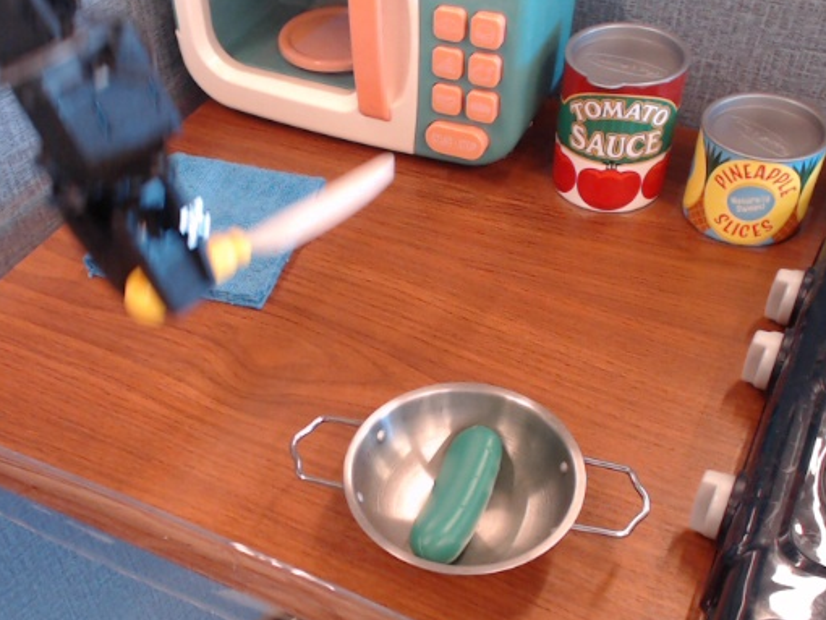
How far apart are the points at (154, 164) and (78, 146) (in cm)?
3.4
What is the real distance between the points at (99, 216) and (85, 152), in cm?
4.5
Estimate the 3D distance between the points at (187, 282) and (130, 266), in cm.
3.9
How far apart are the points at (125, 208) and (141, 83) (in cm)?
4.9
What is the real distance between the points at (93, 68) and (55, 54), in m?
0.018
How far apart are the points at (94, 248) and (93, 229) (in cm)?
0.8
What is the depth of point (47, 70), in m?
0.351
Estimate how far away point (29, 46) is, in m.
0.353
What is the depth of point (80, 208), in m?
0.409
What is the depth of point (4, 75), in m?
0.352
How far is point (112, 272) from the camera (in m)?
0.420
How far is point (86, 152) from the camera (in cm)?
37.0
